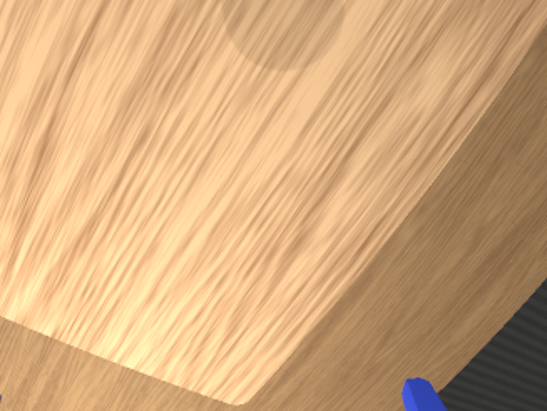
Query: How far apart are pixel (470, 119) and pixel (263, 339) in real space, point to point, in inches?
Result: 10.8 inches
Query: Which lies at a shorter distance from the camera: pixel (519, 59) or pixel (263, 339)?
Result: Pixel (519, 59)
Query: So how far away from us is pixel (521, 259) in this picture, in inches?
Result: 21.2 inches
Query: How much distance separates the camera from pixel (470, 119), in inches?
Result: 18.0 inches
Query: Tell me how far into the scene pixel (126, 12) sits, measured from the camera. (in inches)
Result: 15.2 inches
